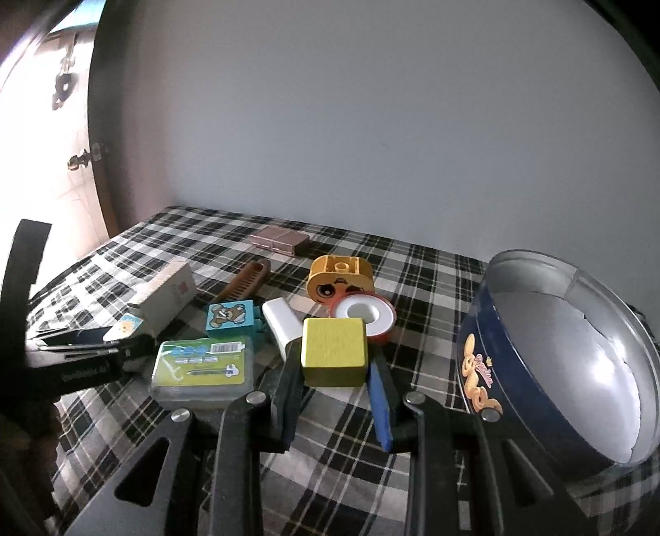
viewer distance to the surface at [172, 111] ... 0.39m
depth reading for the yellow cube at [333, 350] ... 0.11m
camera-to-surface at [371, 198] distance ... 0.36m
